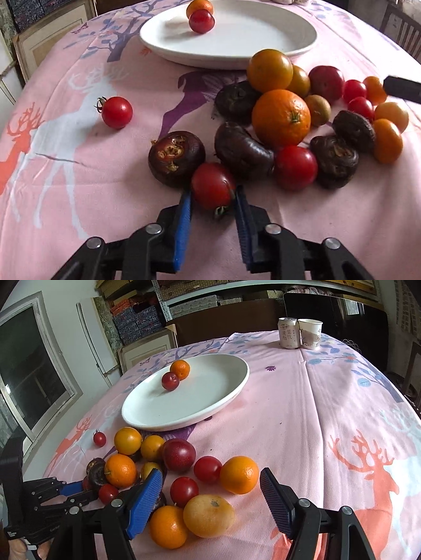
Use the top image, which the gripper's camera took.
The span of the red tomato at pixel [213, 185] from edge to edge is 1.0 inches.
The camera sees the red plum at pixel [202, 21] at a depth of 9.7 inches.
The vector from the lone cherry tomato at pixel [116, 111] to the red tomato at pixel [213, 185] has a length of 4.4 inches.
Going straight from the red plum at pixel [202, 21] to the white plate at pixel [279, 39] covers 4.7 inches.
